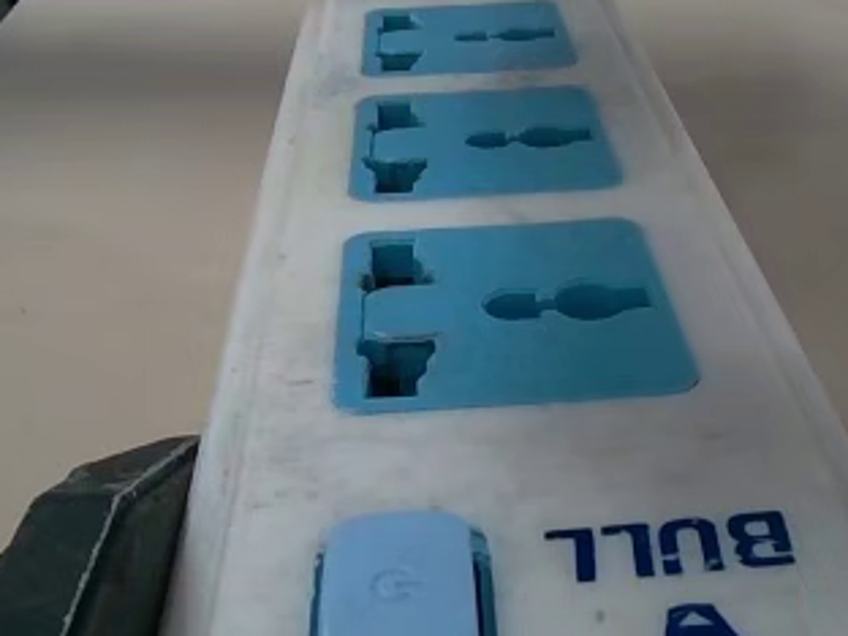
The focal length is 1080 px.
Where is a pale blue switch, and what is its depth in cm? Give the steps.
Position in the image: (398, 607)
Opposite edges: (317, 633), (479, 621)
Size in pixels = sqrt((479 - 317)**2 + (633 - 621)**2) = 162 px
True size ~ 1.0 cm
Depth = focal length * true size / size in pixels = 1080 * 1.0 / 162 = 6.7 cm
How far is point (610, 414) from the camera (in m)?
0.088
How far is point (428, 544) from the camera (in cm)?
7.5
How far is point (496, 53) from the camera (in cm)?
16.0
